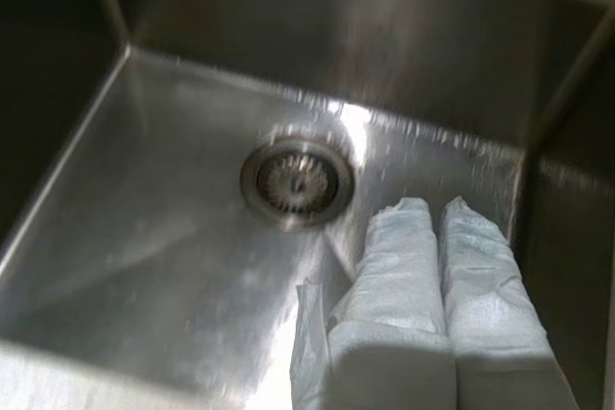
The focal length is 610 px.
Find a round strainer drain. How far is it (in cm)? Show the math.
Position in the image: (299, 179)
Edges: (246, 199), (349, 165)
Apparent size = √((349 − 246)² + (199 − 165)²) = 108 px
Physical size ≈ 11.3 cm
Depth = focal length × physical size / apparent size = 610 × 11.3 / 108 = 63.8 cm
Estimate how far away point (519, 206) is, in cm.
64.0
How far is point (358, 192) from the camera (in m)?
0.631
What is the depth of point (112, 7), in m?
0.619
